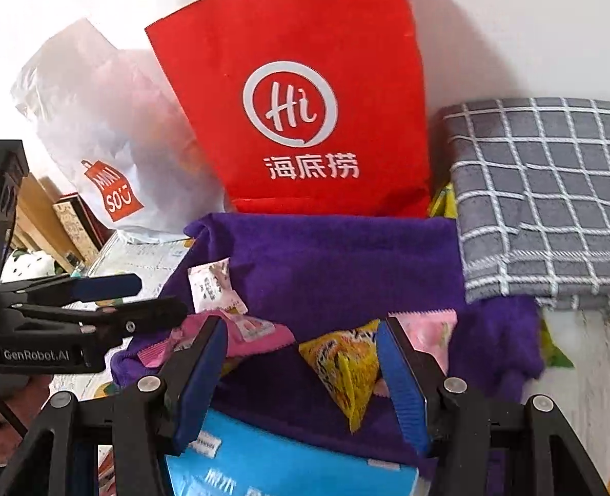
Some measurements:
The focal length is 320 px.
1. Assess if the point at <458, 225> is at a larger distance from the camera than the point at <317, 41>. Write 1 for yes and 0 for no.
1
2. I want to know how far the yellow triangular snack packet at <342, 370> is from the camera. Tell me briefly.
That's 189 mm.
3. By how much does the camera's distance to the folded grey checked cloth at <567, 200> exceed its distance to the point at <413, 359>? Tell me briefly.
About 128 mm.
